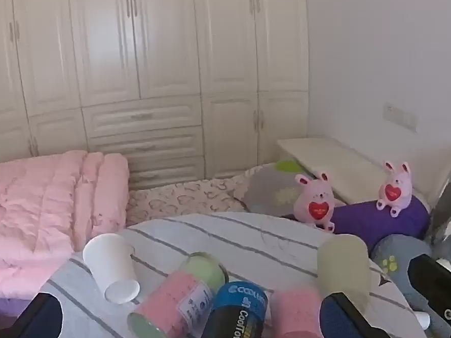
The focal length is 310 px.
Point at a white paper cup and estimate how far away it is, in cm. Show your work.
Pixel: (112, 269)
Opposite edges: (94, 279), (132, 258)
Size in the image = sqrt((132 - 94)^2 + (279 - 258)^2) = 43 px
True size ≈ 6.1 cm
Distance = focal length * true size / size in the image = 310 * 6.1 / 43 = 44.0 cm
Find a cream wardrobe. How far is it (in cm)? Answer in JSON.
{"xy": [134, 24], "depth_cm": 169.8}
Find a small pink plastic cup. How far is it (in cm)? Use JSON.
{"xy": [294, 320], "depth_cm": 30.8}
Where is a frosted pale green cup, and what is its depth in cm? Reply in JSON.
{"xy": [342, 272], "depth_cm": 35.3}
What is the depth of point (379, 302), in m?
0.37
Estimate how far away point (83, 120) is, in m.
1.92
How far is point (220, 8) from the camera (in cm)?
170.8
